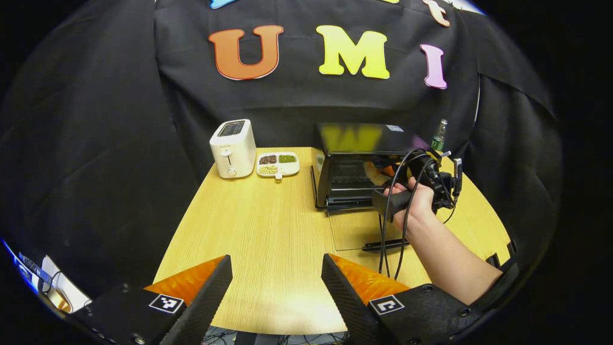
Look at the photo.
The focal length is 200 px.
Operator: Measure the point at (208, 115) to the pale woodgrain table @ (261, 240), straight line. Answer in a sentence.
Robot: The direct distance between the point at (208, 115) and the pale woodgrain table @ (261, 240) works out to 63.4 cm.
Operator: Measure the point at (226, 110) to the point at (253, 166), straight line. Answer in a sentence.
Robot: The direct distance between the point at (226, 110) and the point at (253, 166) works out to 32.9 cm.
Operator: Measure the point at (421, 254) to the point at (349, 201), straight line. Answer in a sentence.
Robot: The direct distance between the point at (421, 254) and the point at (349, 201) works out to 28.1 cm.
